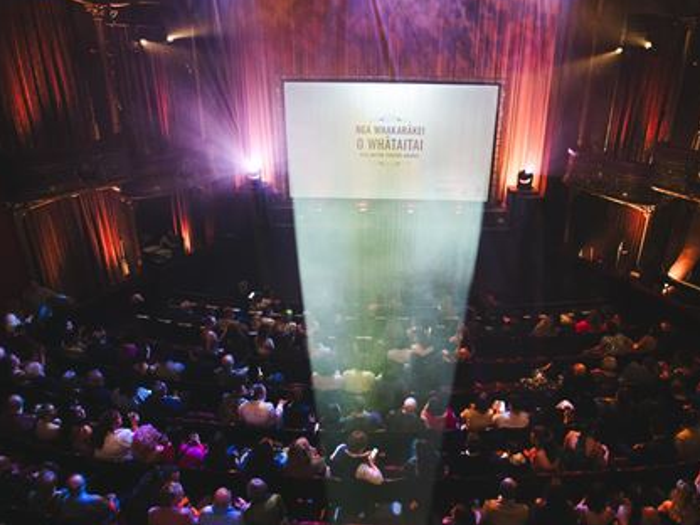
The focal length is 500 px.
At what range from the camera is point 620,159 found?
9.86m

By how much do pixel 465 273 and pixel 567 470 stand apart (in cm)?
688

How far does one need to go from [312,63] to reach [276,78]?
889 mm

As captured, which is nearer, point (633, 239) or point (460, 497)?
point (460, 497)

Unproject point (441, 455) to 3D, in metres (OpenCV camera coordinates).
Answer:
(1.03, 2.11, 5.58)

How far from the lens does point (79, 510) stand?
492cm

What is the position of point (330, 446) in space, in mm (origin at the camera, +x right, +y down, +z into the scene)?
(-206, 2164, 6100)

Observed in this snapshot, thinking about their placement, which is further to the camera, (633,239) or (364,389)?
(633,239)

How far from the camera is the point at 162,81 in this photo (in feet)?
35.0

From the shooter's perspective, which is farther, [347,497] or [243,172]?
[243,172]

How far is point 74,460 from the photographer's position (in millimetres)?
5656

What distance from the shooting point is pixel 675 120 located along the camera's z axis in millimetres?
8595

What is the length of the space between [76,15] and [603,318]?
10.5 meters

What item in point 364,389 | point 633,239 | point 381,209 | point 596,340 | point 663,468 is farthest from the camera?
point 381,209

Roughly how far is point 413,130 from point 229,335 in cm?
621

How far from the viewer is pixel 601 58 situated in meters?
10.2

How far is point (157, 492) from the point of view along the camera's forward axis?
5.04m

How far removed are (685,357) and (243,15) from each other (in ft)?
35.7

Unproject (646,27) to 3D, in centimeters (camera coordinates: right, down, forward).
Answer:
(567, -448, 898)

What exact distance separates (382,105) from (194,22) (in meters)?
4.48

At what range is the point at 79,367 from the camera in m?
7.45

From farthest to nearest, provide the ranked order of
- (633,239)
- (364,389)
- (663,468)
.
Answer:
(633,239) → (364,389) → (663,468)

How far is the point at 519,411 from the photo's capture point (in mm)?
6003
